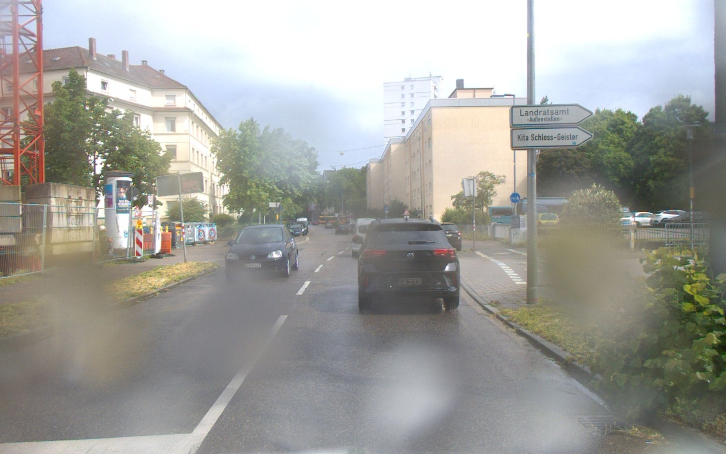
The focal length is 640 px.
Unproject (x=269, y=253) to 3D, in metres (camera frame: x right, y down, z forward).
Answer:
(-2.60, 0.70, 17.79)

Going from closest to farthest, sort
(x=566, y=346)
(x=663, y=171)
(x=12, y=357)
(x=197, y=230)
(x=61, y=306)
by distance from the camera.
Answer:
1. (x=566, y=346)
2. (x=12, y=357)
3. (x=61, y=306)
4. (x=197, y=230)
5. (x=663, y=171)

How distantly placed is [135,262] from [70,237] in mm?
2489

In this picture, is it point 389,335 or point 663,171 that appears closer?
point 389,335

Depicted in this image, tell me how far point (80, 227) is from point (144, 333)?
698 inches

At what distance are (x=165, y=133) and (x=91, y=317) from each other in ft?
210

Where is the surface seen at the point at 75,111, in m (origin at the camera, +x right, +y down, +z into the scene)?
(-15.28, -5.87, 33.74)

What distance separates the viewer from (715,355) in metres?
4.76

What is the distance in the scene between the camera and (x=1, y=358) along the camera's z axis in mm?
8060

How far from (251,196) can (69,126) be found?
27.2m

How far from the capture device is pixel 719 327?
499 cm

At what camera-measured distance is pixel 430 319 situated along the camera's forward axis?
1028 cm

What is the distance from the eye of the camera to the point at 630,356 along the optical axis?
546cm

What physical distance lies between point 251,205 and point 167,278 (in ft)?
143

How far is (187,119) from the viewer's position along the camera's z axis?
71974 mm

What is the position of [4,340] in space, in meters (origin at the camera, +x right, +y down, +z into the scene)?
(-4.75, 1.43, 8.46)

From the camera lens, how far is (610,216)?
3188cm

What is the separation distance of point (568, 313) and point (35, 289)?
39.4 feet

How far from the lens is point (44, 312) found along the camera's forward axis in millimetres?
10716

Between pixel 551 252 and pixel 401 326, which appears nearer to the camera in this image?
pixel 401 326

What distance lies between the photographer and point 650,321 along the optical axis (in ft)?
17.1

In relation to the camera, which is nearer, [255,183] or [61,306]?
[61,306]

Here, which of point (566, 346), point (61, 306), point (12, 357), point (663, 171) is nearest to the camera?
point (566, 346)
